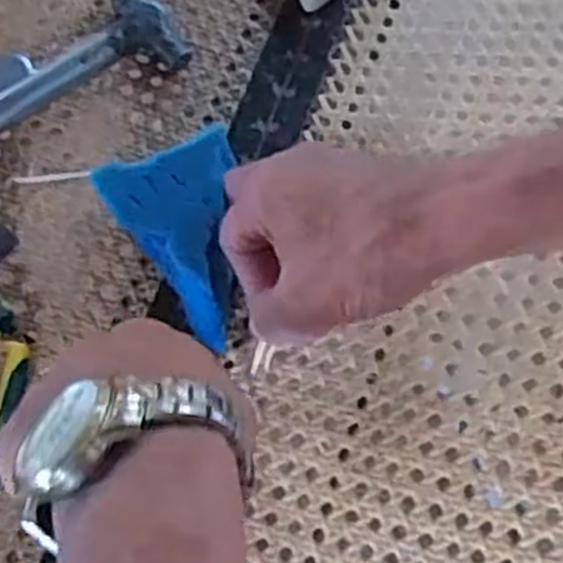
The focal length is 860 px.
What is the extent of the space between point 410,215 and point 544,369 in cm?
10.9

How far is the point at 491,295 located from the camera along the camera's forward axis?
1.348 ft

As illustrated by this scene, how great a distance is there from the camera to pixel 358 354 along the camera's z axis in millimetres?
421

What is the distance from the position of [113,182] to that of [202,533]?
229 millimetres

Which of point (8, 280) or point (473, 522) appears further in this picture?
point (8, 280)

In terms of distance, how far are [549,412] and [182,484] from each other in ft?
0.635

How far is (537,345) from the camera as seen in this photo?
1.283 feet

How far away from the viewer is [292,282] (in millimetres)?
351

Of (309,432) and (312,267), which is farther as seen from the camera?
(309,432)

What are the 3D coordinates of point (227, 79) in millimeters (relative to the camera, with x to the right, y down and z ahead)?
(-32, -118, 500)

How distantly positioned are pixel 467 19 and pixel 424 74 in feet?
0.134

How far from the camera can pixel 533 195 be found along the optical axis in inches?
12.30

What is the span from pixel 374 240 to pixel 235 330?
0.139 meters

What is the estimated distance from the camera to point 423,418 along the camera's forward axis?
1.303 feet

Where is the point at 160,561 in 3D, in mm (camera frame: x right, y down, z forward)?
(-32, 74, 226)

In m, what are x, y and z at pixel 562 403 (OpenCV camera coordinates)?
(0.121, 0.052, 0.375)

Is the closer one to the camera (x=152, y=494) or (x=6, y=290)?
(x=152, y=494)

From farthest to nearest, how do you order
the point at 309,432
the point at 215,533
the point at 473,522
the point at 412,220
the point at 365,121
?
the point at 365,121
the point at 309,432
the point at 473,522
the point at 412,220
the point at 215,533

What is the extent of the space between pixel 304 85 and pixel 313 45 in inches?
1.07

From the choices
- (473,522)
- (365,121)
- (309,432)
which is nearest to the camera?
(473,522)

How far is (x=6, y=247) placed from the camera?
18.11 inches

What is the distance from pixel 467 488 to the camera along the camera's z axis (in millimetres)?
376

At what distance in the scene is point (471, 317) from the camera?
0.411 metres
